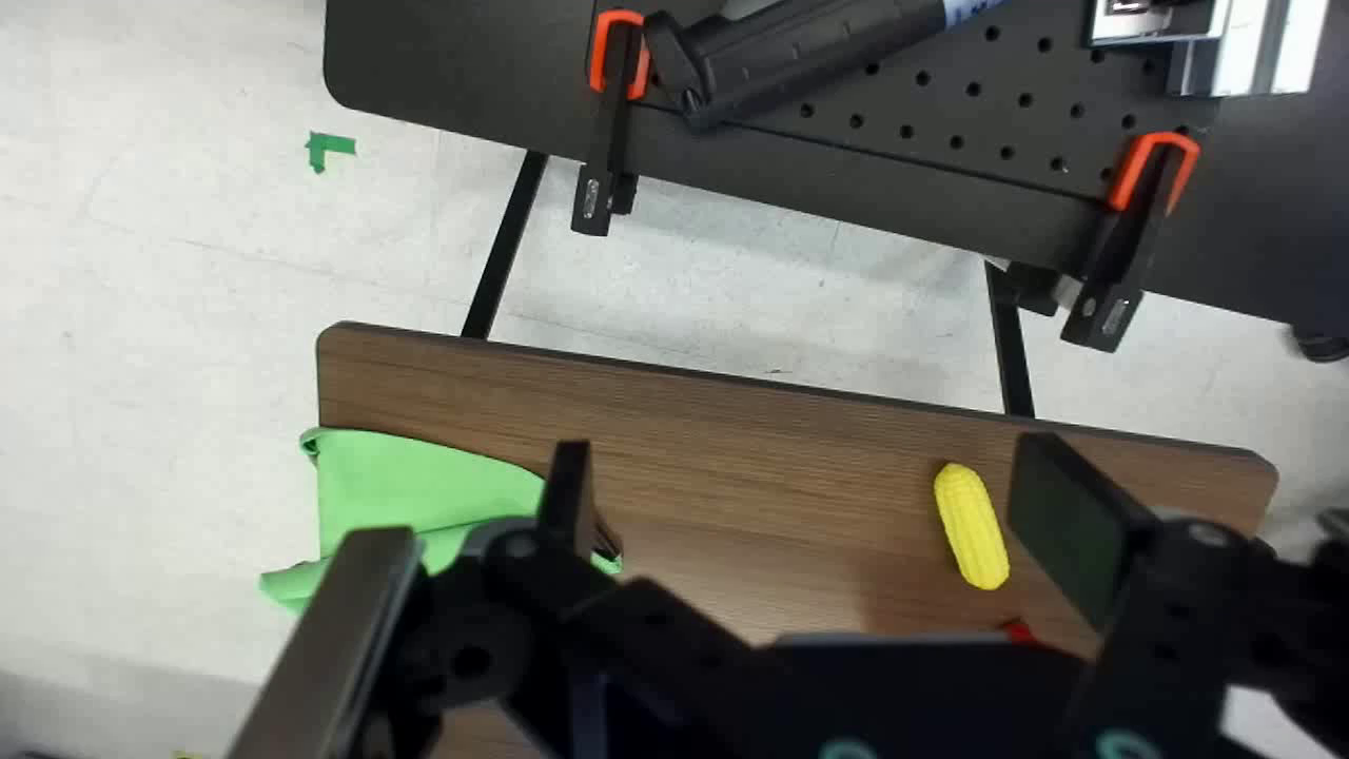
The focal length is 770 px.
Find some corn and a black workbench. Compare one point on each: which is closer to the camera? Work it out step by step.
Corn: at (971, 525), depth: about 50.0 cm
Black workbench: at (906, 211), depth: about 44.5 cm
Compare the depths: 44.5 < 50.0
Closer to the camera: black workbench
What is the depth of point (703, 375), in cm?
51.6
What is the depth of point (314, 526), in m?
1.541
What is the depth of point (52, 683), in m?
1.788
